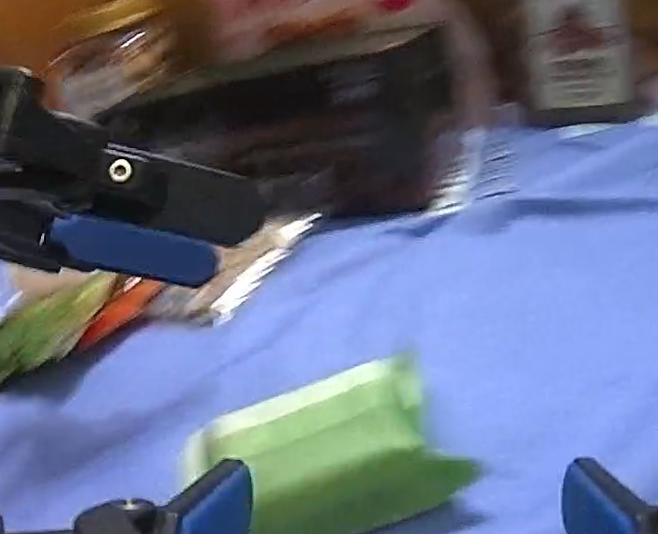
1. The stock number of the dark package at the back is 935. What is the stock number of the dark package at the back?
The stock number of the dark package at the back is 935.
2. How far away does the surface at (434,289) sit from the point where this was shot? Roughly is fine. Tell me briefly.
The camera is 256 millimetres from the surface at (434,289).
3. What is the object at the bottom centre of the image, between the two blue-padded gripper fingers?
It is a green packet with a paler strip along its upper edge.
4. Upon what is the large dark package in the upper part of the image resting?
The dark package is resting on the blue cloth.
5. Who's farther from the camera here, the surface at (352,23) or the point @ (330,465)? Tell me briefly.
My answer is the surface at (352,23).
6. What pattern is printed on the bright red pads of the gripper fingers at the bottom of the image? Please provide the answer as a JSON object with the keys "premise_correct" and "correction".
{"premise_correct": false, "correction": "The pads of the gripper fingers are blue, not red, and no printed pattern is visible on them."}
